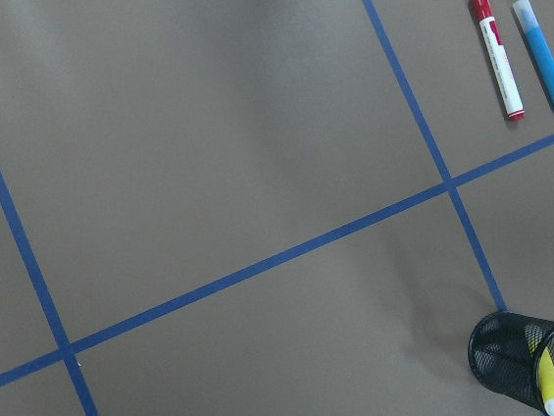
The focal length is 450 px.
Q: So how far away from us is the spot at column 238, row 146 in this picture?
A: That's 17.4 in.
Q: So how far away from us is the spot at column 62, row 206 in this picture?
A: That's 16.0 in.
Q: So how far away from us is the spot at column 30, row 412 in this picture?
A: That's 15.2 in.
Q: So how far away from us is the spot at column 226, row 225 in this picture?
A: That's 17.0 in.
Q: So how far away from us is the spot at column 437, row 180 in this picture?
A: That's 18.7 in.
Q: So how far away from us is the spot at column 236, row 7 in this picture?
A: That's 17.9 in.
